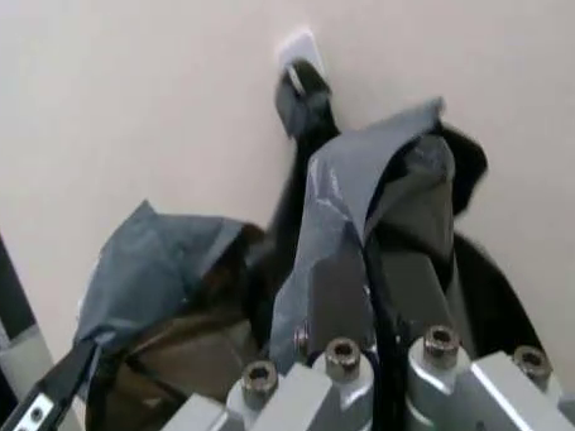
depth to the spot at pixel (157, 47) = 22.4 inches
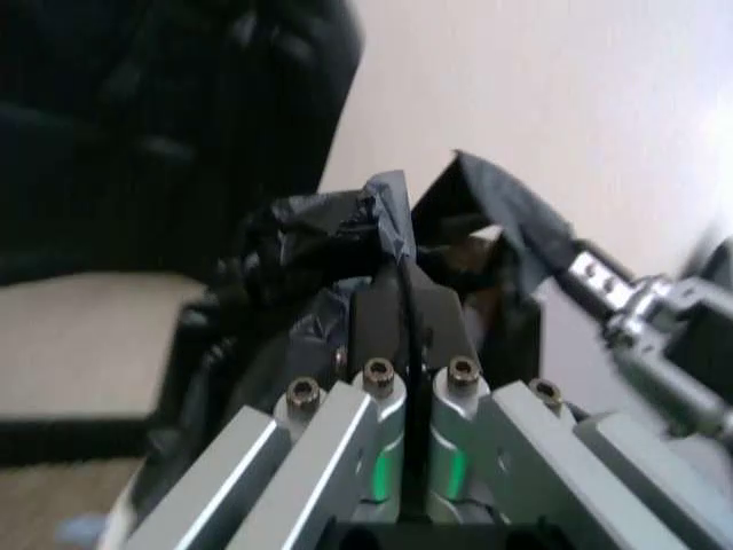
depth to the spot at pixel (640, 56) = 22.1 inches
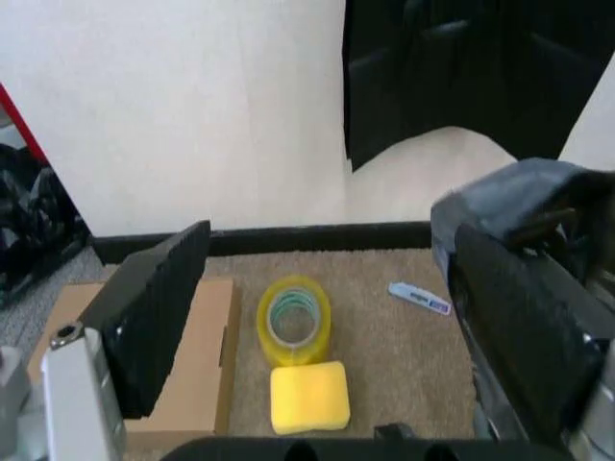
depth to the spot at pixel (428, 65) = 14.5 inches
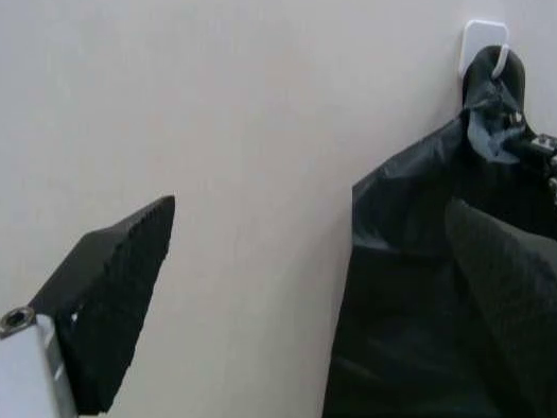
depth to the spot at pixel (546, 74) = 15.4 inches
